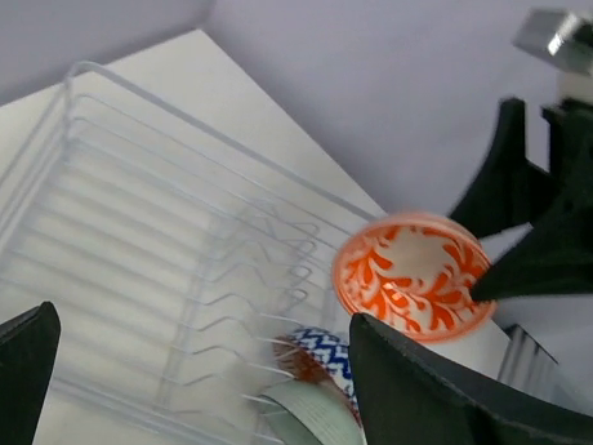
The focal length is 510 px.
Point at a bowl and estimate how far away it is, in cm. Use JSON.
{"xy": [409, 270], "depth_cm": 35.9}
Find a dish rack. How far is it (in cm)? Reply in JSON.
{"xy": [177, 248], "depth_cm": 58.4}
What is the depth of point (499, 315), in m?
0.820
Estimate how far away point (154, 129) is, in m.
0.651
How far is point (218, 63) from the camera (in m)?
0.786
